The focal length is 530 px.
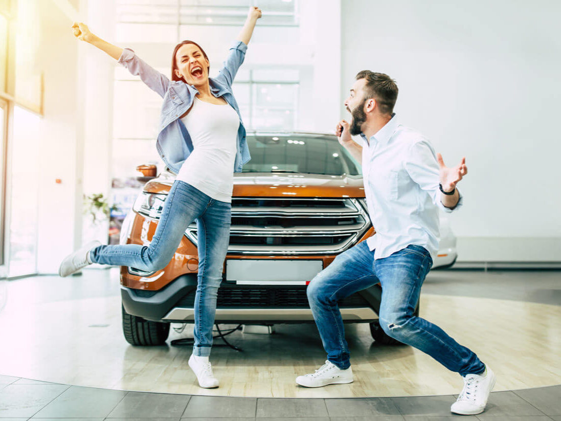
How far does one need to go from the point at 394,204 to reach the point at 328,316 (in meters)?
0.61

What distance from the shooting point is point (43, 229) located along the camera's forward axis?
7651 millimetres

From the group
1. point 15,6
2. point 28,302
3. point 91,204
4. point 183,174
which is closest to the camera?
point 183,174

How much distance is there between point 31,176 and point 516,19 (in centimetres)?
860

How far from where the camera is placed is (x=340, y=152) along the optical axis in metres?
3.58

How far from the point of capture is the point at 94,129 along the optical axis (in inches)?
414

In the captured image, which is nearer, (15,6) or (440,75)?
(15,6)

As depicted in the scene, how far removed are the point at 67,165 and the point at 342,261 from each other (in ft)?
21.0

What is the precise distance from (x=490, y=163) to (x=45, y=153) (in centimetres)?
729

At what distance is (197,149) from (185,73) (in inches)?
14.2

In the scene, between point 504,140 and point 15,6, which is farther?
point 504,140

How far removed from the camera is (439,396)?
7.46 ft

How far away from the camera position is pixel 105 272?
26.8 feet

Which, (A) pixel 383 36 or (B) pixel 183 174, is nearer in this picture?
(B) pixel 183 174

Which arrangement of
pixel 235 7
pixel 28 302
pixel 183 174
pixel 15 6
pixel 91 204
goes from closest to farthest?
pixel 183 174
pixel 28 302
pixel 15 6
pixel 91 204
pixel 235 7

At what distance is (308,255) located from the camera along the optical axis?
255 centimetres

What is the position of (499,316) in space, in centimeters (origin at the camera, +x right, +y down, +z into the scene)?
(183, 89, 441)

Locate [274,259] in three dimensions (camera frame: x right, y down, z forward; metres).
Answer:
(-0.03, 0.23, 2.53)

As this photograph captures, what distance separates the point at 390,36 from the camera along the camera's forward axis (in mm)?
9620

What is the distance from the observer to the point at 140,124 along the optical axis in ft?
43.0

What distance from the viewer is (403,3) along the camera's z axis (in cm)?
964

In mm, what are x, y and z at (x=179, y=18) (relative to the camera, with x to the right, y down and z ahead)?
(-2375, -4511, 12461)

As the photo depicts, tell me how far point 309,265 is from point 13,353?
5.91ft
